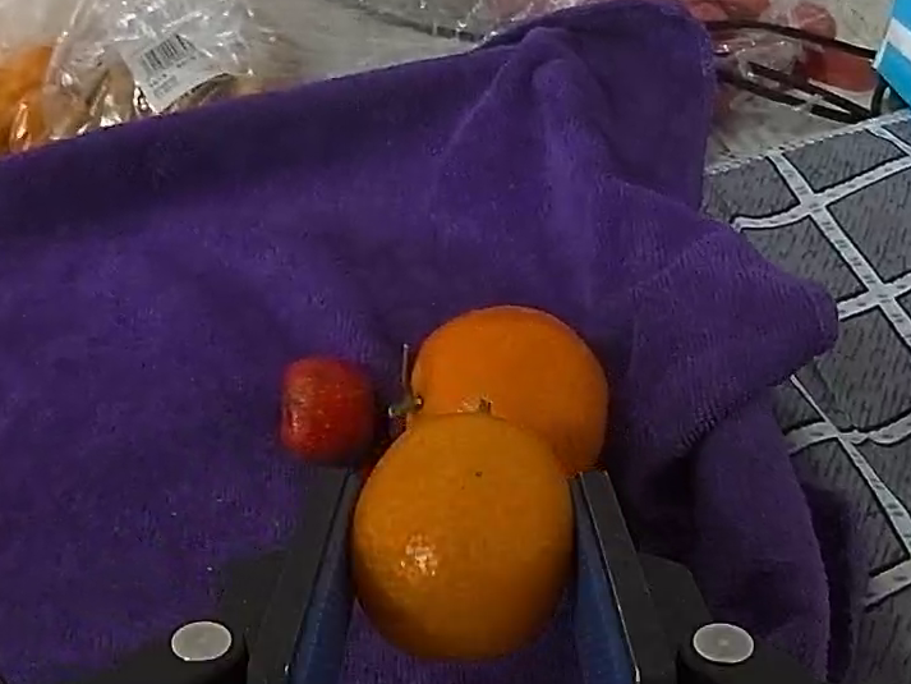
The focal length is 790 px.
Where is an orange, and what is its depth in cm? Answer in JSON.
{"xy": [464, 522], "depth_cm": 9.9}
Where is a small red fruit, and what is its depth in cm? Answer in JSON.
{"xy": [330, 402], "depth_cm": 16.6}
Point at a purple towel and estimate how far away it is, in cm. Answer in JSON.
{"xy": [10, 379], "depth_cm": 20.5}
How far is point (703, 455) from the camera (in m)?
0.137
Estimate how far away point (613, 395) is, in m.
0.153
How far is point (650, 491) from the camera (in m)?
0.143
